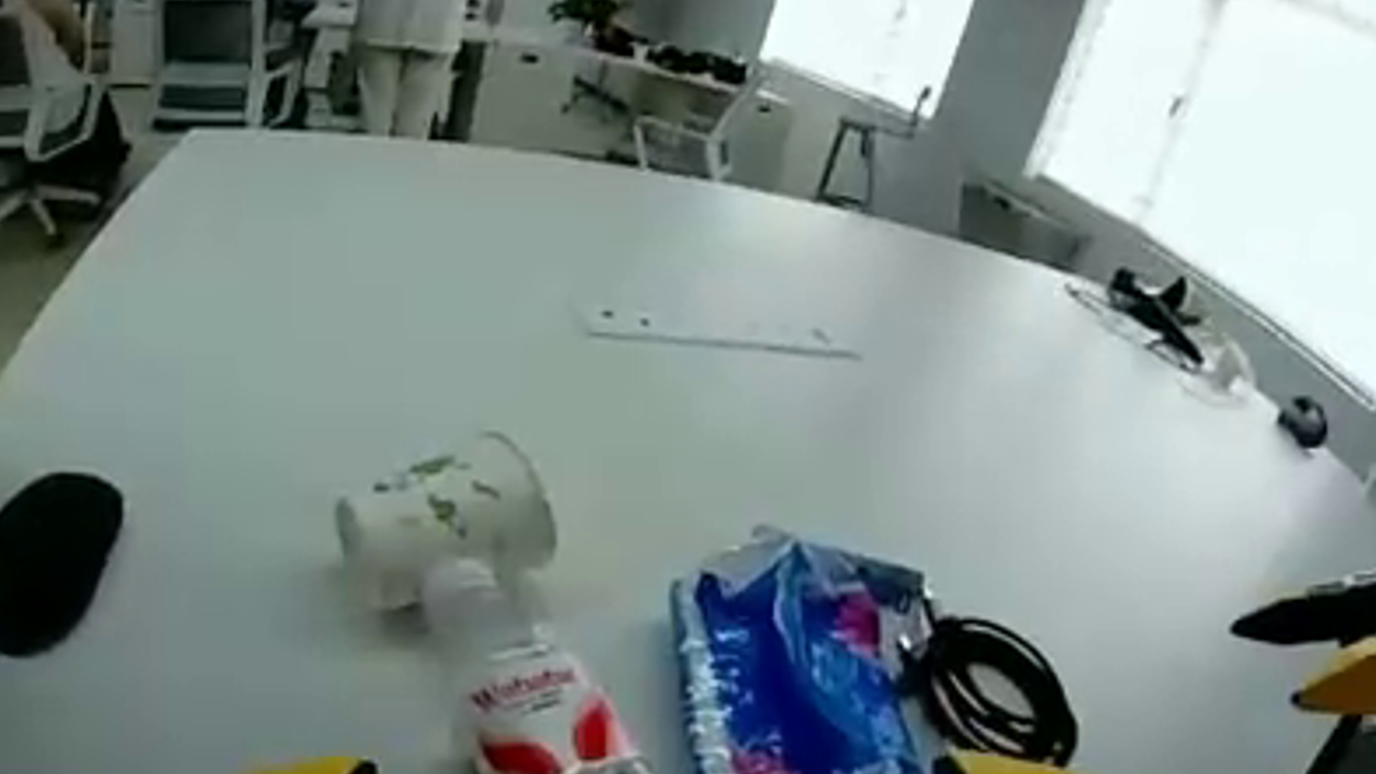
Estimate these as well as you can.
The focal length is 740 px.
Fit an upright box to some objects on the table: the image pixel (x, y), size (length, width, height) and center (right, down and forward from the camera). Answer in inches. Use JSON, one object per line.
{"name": "white paper cup", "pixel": [477, 499], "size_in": [3.4, 1.9, 2.5], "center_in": [-4.3, 2.7, 11.9]}

